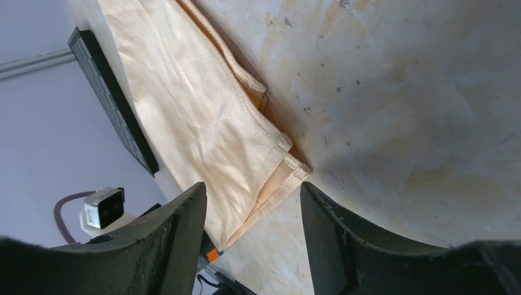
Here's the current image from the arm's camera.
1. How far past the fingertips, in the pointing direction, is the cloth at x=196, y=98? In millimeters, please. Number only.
100
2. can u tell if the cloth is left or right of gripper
left
